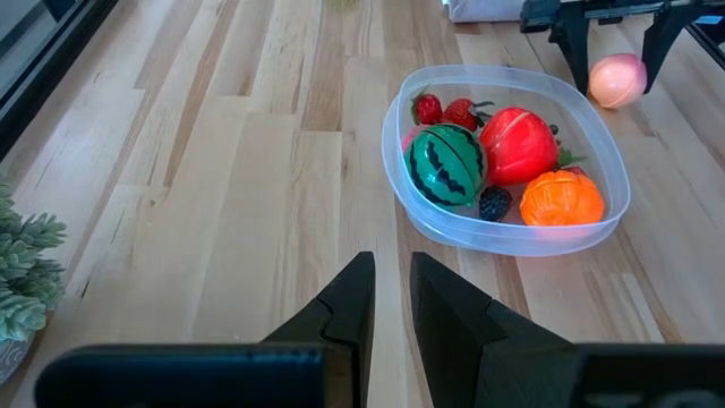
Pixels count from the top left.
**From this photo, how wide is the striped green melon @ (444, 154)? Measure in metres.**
0.055 m, roughly.

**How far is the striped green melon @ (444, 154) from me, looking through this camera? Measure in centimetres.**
Somewhere near 23.4 cm.

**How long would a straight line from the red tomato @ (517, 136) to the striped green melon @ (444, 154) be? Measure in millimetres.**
I get 62 mm.

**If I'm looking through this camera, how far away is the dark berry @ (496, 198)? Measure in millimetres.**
The dark berry @ (496, 198) sits about 265 mm away.

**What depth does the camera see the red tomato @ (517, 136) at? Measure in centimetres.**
Looks like 25.6 cm.

